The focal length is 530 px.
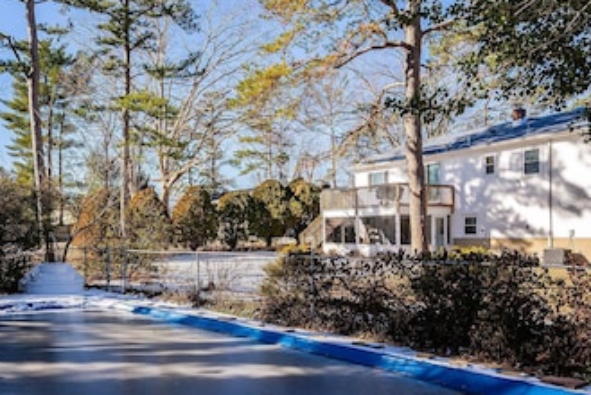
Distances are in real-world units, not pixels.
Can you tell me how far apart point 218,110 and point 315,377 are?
1646 centimetres

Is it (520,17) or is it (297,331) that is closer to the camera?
(520,17)

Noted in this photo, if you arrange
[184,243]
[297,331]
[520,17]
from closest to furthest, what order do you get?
[520,17], [297,331], [184,243]

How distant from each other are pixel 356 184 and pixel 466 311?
55.7 ft

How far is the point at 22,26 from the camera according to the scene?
1309cm

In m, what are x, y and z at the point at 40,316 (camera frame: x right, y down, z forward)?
(-4.07, 1.91, 7.79)

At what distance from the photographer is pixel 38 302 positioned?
28.3 ft

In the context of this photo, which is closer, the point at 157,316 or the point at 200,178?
the point at 157,316

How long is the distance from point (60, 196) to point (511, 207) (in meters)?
13.4

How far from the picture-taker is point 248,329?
670cm

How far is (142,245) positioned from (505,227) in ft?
37.2

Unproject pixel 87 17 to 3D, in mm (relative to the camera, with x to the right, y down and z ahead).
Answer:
(-7083, -6121, 17427)

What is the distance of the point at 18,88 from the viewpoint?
22.7 metres

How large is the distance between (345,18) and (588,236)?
10.2 meters

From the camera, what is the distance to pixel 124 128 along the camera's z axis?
55.2ft

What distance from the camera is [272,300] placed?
7.32 m

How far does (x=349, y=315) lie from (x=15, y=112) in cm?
2217

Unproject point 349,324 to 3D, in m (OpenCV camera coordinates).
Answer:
(0.60, 1.52, 6.49)

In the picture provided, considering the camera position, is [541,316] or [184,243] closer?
[541,316]

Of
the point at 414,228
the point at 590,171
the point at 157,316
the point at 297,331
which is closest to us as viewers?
the point at 297,331

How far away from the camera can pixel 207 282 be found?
350 inches

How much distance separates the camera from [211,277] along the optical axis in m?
8.95

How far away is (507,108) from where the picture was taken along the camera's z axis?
1857 cm
